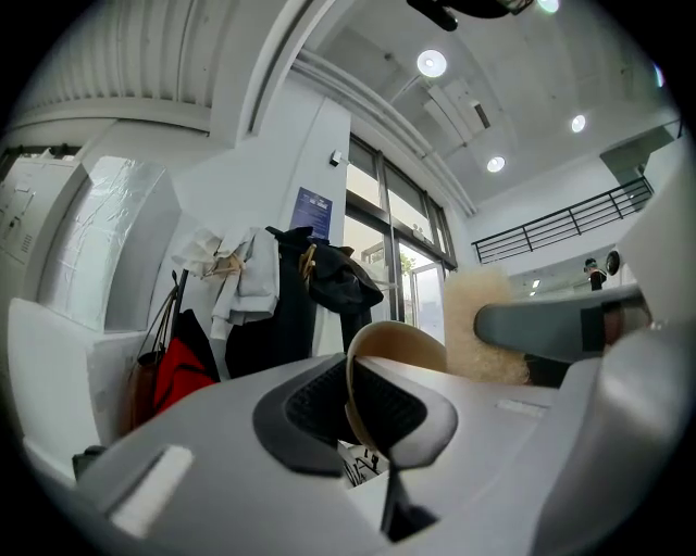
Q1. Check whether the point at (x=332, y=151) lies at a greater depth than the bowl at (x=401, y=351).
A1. yes

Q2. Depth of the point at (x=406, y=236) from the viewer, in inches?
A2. 101.7 inches

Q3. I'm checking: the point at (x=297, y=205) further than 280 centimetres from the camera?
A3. no

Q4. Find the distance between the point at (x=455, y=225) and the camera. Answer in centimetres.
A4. 415.3 centimetres

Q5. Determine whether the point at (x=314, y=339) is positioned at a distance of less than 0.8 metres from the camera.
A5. yes

